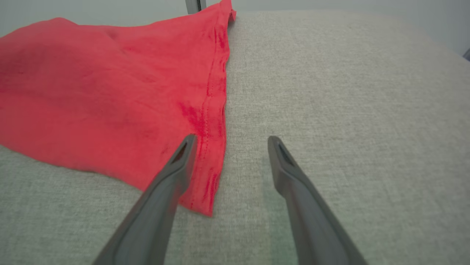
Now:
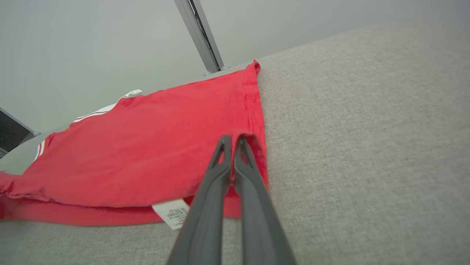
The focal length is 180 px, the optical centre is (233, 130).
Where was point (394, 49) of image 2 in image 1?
[363, 24]
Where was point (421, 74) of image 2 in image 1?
[378, 41]
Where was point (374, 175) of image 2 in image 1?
[330, 88]
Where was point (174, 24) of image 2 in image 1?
out of view
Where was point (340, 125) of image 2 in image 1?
[311, 58]
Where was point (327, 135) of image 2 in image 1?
[299, 62]
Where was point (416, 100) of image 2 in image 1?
[371, 53]
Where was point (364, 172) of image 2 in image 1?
[323, 86]
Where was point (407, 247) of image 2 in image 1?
[346, 130]
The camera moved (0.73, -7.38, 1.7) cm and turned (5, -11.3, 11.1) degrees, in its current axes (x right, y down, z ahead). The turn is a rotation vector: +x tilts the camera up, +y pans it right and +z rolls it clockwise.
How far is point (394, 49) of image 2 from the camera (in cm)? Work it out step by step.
In image 1: (363, 24)
Lens distortion: too large to triangulate
Depth ≈ 21.5 cm
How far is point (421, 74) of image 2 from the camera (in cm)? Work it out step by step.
In image 1: (378, 41)
Lens distortion: too large to triangulate
Depth ≈ 17.3 cm
